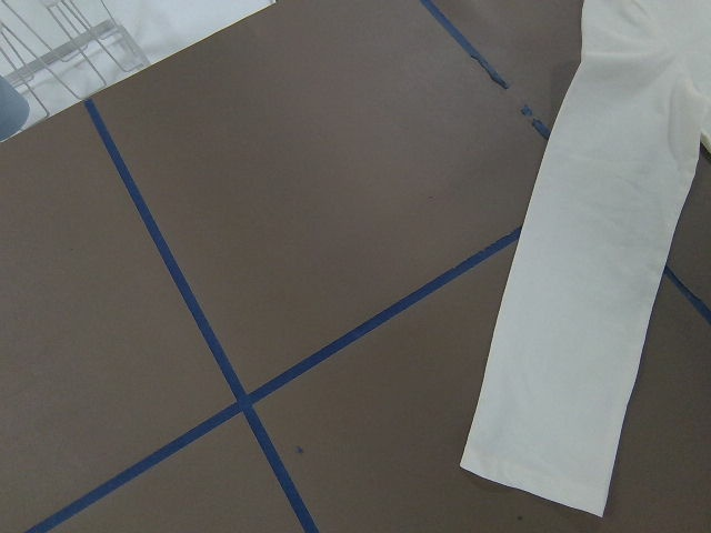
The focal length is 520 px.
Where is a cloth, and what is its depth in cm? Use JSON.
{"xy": [618, 167], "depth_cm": 52.6}
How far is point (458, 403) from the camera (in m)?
0.459
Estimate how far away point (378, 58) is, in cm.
59.0
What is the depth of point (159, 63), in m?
0.606
